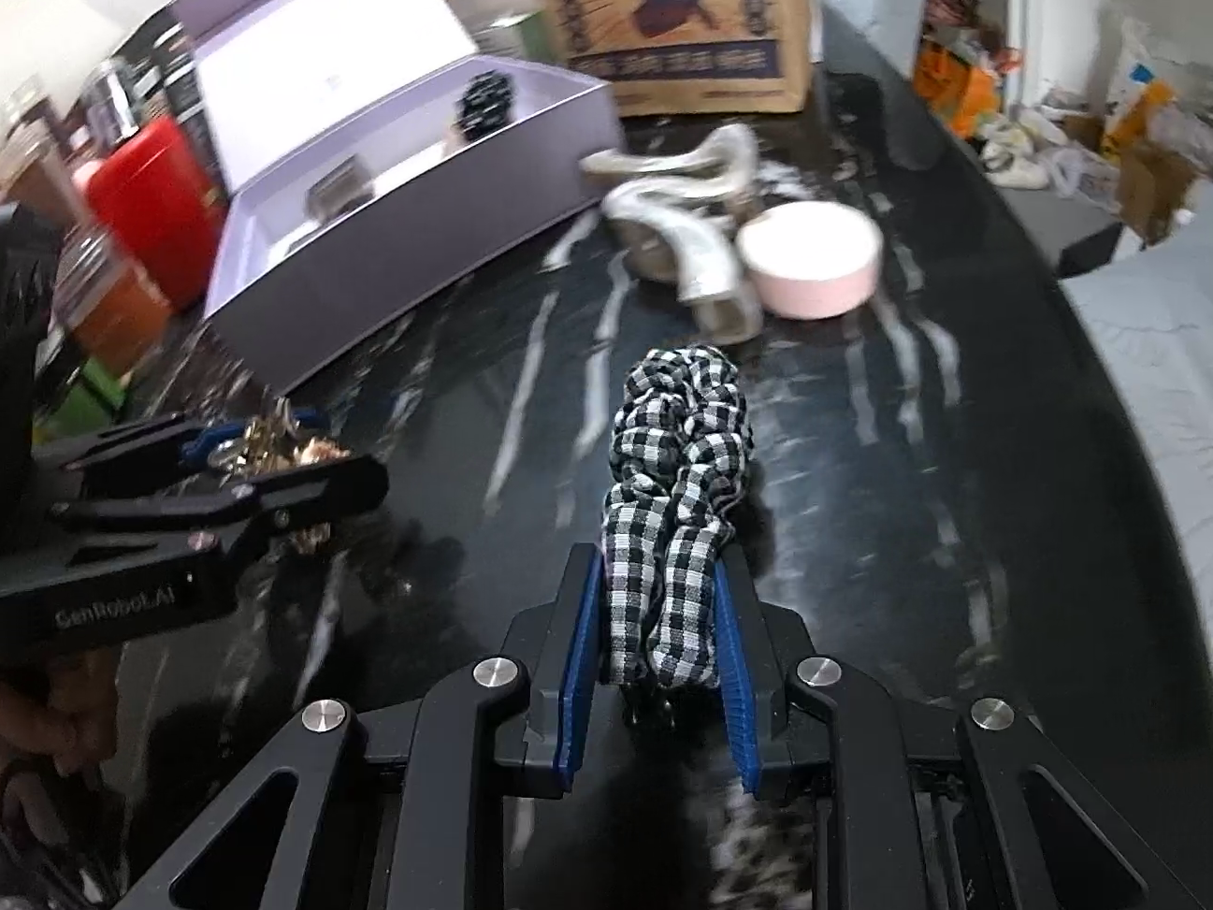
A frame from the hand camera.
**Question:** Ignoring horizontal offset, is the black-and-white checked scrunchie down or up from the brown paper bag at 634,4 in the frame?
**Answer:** Down.

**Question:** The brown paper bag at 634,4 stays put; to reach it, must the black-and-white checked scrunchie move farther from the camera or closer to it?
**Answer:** Farther.

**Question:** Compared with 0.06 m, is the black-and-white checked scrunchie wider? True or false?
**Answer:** False.

